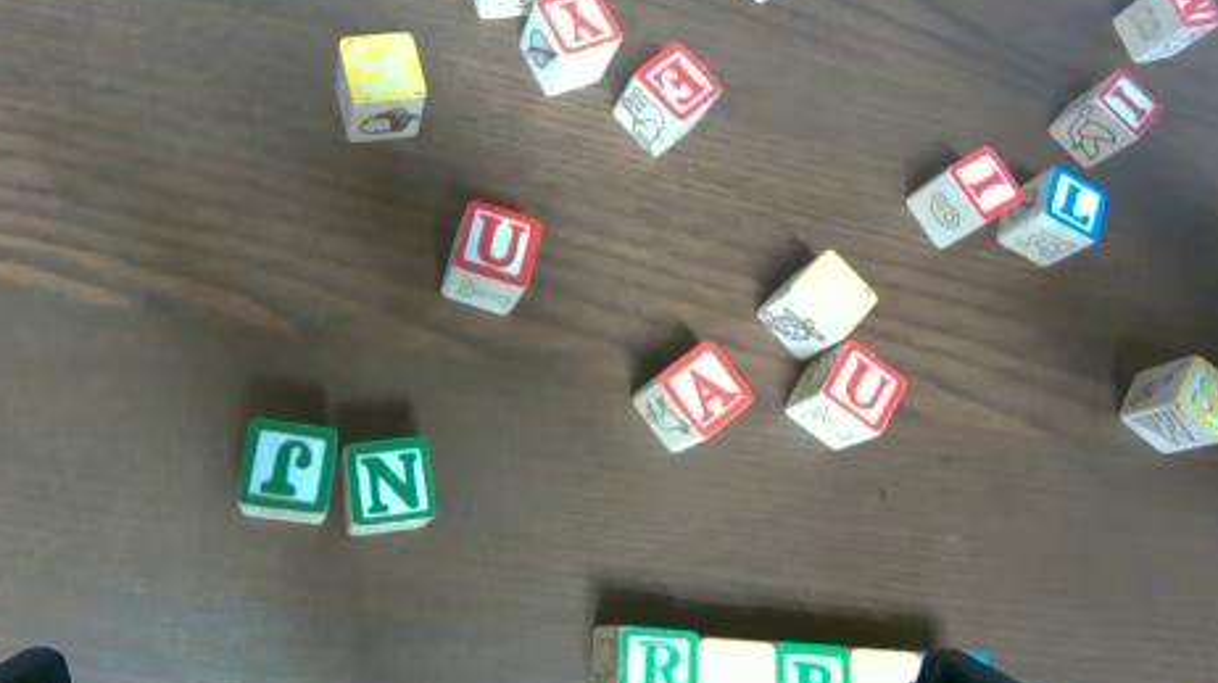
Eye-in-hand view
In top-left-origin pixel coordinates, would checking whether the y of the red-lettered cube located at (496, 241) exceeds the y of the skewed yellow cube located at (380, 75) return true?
yes
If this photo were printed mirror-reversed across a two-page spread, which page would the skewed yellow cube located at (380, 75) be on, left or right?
right
